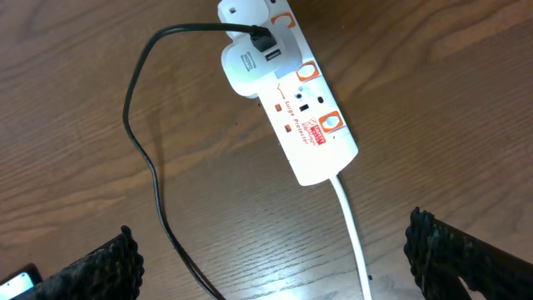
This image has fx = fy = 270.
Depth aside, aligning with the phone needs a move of 307 millimeters left and 222 millimeters down.
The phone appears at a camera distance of 340 millimeters.
